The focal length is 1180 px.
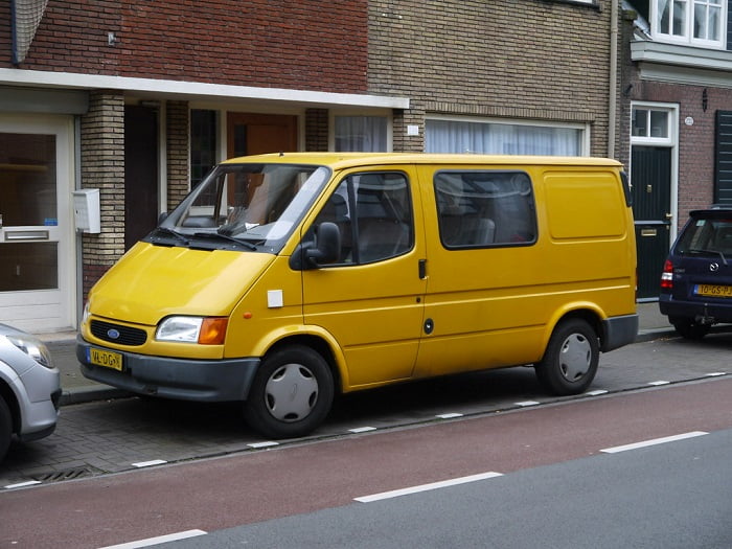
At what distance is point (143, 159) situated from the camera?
14555 mm

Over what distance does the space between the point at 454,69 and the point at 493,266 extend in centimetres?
718

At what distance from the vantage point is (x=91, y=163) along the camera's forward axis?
43.8 ft

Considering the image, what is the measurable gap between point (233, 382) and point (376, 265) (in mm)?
1580

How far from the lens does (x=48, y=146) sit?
13.4 m

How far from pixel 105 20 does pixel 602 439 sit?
7445 mm

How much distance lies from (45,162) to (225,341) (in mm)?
5800

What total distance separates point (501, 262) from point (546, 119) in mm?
8510

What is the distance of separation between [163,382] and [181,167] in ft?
21.6

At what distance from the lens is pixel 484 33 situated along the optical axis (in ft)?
56.3

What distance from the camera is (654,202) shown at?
19.7 metres

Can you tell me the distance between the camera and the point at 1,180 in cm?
1305

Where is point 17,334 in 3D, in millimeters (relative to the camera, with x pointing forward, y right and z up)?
(8148, -2413, -412)

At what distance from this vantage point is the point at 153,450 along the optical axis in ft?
28.2

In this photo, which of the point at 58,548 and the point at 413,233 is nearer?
the point at 58,548

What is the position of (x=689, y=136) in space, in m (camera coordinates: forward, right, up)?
(20.22, 5.56, 2.37)

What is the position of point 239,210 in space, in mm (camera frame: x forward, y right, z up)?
(9414, -1007, 510)

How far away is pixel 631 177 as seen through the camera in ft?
63.5

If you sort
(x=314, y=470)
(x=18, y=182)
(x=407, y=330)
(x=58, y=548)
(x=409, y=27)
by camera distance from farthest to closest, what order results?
(x=409, y=27)
(x=18, y=182)
(x=407, y=330)
(x=314, y=470)
(x=58, y=548)

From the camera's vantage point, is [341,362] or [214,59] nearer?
[341,362]

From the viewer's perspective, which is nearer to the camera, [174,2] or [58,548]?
[58,548]

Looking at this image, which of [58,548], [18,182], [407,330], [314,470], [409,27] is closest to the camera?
[58,548]

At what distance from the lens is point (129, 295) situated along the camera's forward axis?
9.00 meters
